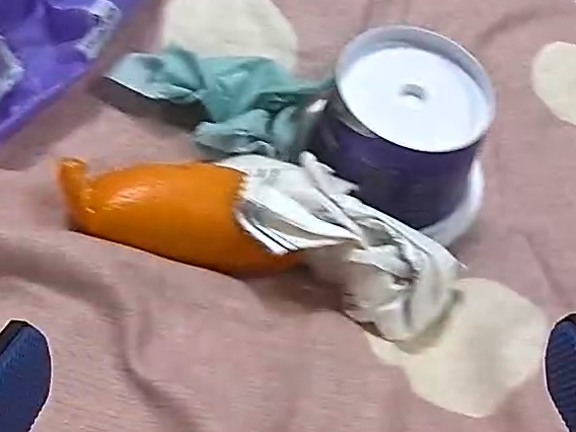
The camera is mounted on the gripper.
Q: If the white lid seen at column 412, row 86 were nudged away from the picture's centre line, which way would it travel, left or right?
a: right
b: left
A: a
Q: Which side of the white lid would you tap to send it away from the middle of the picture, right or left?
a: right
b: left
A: b
